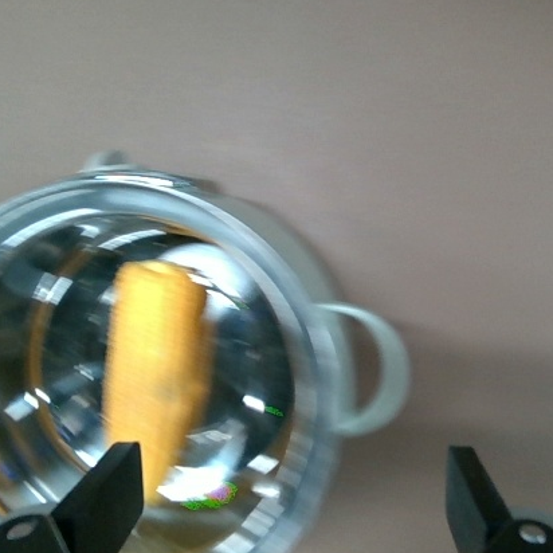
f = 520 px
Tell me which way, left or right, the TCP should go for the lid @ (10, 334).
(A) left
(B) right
(A)
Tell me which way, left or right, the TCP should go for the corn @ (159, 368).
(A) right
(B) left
(B)
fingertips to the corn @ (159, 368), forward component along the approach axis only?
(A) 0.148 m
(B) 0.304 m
(A)
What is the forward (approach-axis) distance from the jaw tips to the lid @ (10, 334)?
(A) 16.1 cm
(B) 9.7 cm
(A)
